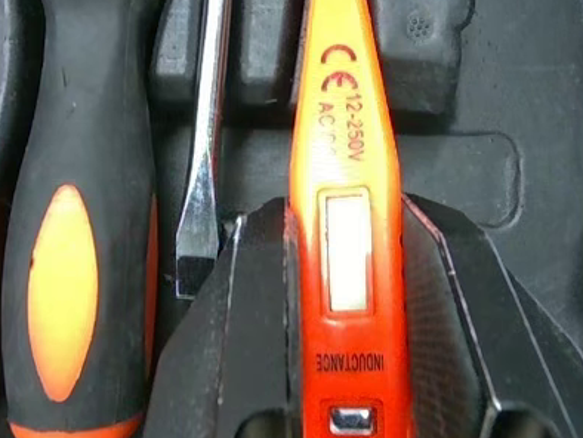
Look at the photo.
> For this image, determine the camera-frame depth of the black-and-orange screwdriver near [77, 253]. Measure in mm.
About 90 mm from the camera.
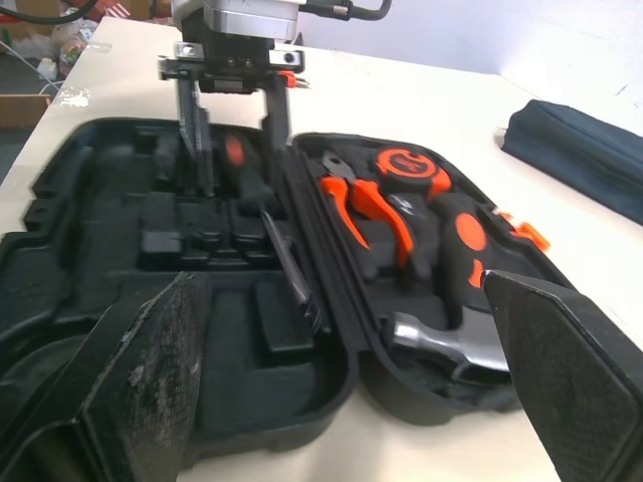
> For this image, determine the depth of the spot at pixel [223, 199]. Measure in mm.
About 257 mm from the camera.
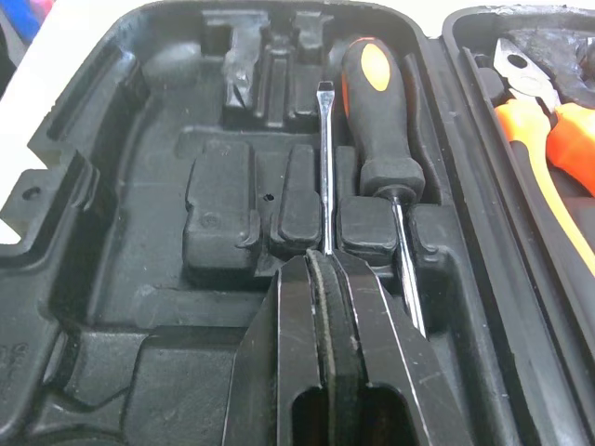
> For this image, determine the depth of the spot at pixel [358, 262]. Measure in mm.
About 93 mm from the camera.
